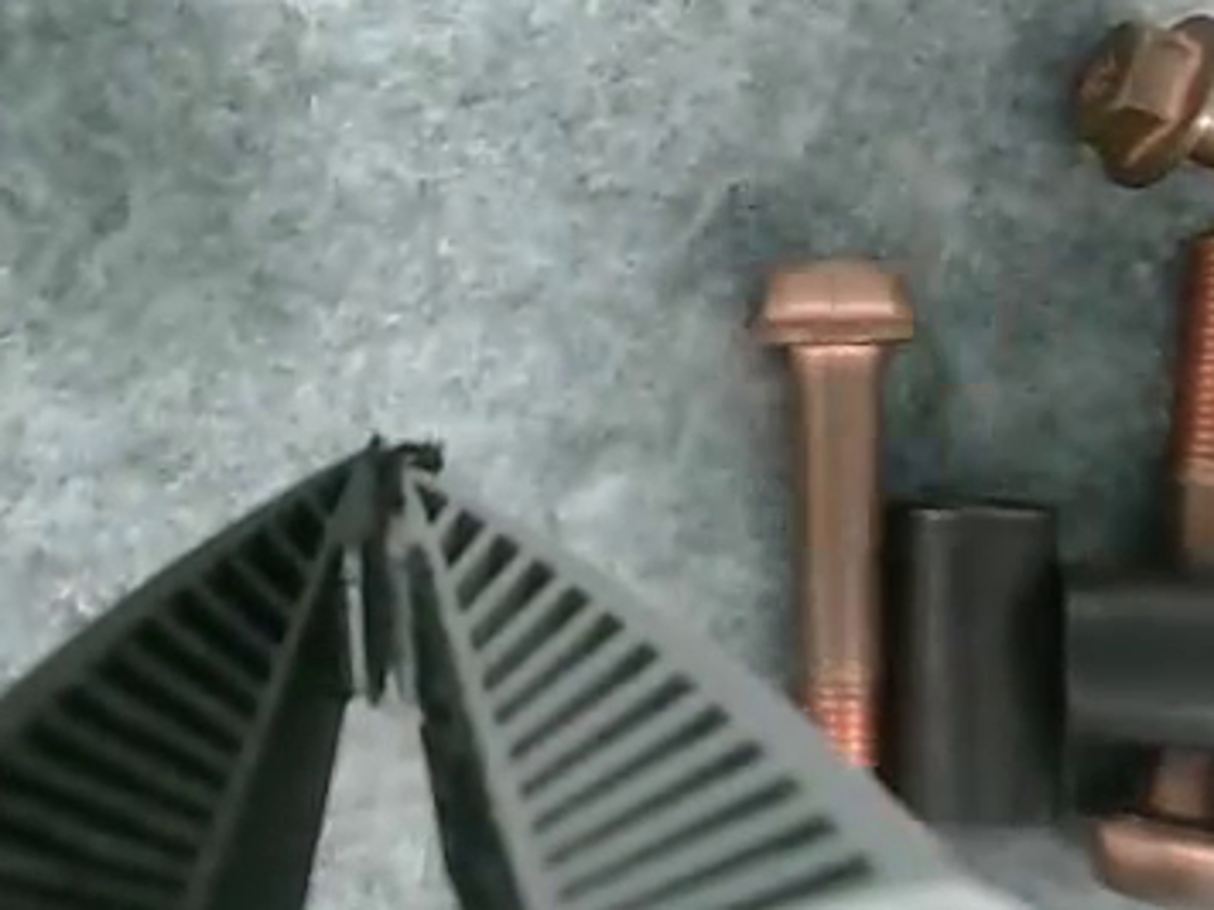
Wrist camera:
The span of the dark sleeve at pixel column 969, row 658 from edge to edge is 1.9 cm.
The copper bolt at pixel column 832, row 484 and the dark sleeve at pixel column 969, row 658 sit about 2.3 cm from each other.
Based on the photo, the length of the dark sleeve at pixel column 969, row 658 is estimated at 3.4 cm.
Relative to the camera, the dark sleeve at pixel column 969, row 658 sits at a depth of 16.7 cm.
